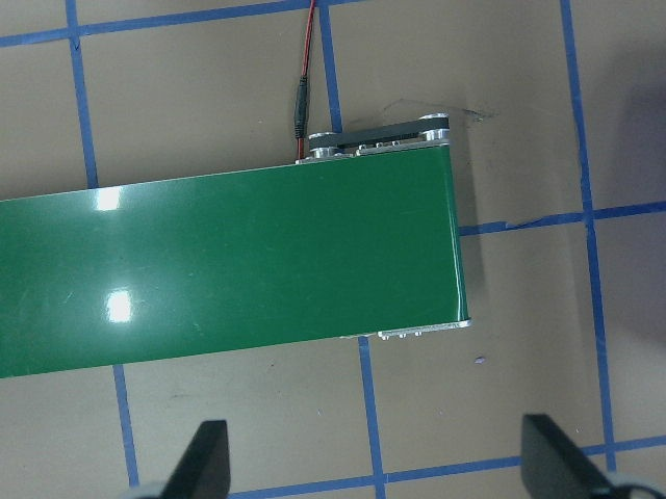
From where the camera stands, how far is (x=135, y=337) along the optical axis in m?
0.410

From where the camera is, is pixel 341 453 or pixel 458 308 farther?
pixel 341 453

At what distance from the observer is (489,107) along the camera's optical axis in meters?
0.471

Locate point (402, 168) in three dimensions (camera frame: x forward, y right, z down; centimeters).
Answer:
(40.8, 5.3, -6.6)

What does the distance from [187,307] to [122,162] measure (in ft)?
0.546

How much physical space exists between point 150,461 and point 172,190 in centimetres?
27.7

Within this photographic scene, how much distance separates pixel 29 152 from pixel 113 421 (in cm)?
27.7

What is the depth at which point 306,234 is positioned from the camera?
0.410 m

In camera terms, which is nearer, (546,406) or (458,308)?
(458,308)

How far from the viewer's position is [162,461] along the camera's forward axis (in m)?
0.481

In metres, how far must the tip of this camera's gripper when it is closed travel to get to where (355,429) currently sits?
0.347

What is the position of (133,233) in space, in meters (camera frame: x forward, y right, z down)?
(0.408, -0.174, -0.011)

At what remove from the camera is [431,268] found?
41.2cm

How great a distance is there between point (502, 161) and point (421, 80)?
11.2 cm

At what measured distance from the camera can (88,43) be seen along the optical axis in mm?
461

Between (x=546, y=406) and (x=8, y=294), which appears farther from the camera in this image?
(x=546, y=406)

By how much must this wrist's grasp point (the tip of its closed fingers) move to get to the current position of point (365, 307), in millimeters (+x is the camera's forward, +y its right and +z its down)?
(252, 12, -8)

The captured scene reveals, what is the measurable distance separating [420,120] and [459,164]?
8.8 cm

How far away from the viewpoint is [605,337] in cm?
48.4

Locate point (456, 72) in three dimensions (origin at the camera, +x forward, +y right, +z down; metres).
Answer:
(0.469, 0.114, -0.170)

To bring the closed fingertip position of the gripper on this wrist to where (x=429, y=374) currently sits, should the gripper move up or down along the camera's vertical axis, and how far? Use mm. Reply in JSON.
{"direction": "down", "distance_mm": 69}

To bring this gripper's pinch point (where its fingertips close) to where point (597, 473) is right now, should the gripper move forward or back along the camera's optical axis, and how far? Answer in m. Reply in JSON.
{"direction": "back", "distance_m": 0.048}

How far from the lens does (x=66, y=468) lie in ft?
1.574

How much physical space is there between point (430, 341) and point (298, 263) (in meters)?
0.165

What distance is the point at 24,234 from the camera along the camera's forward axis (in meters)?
0.406
